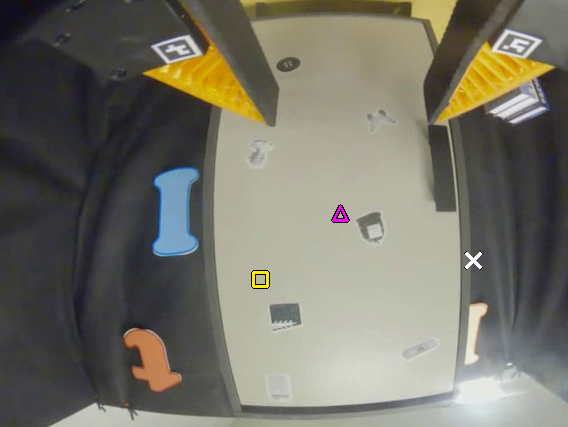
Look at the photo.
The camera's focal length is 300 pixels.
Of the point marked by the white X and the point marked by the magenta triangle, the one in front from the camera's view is the point marked by the magenta triangle.
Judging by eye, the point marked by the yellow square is 38.4 centimeters from the camera.
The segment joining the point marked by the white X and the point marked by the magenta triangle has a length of 85.2 centimeters.
